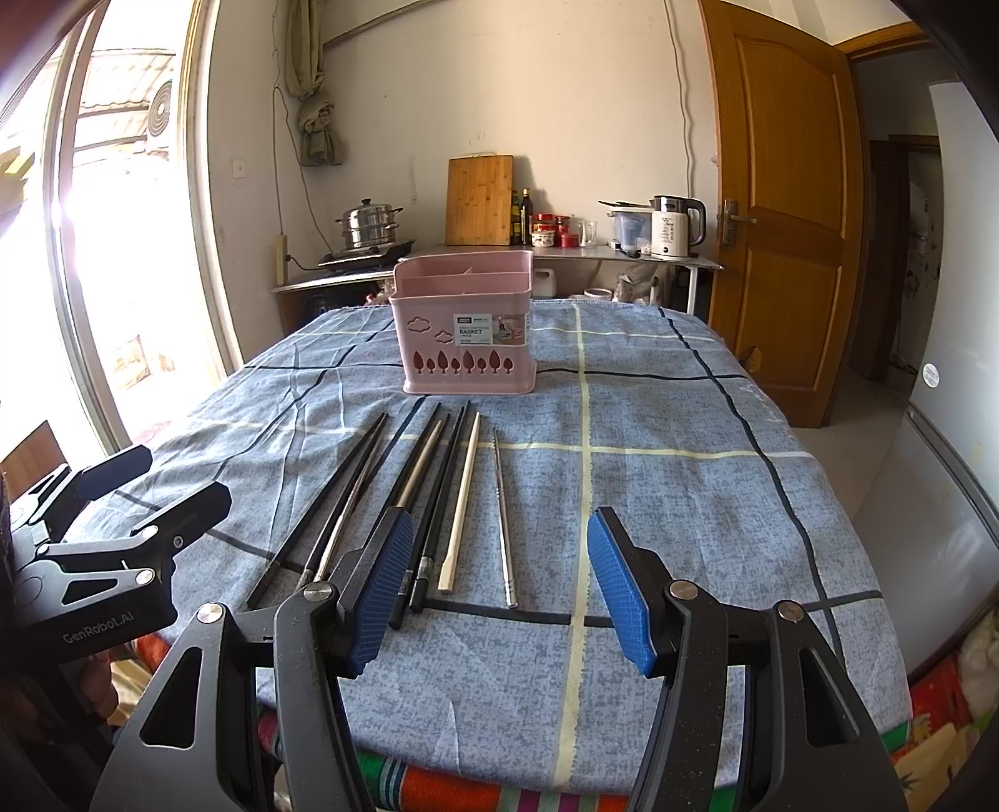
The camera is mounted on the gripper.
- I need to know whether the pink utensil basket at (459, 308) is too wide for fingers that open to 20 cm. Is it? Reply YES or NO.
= NO
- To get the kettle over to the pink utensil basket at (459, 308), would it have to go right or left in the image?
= left
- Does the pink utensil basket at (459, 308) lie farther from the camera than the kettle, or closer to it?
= closer
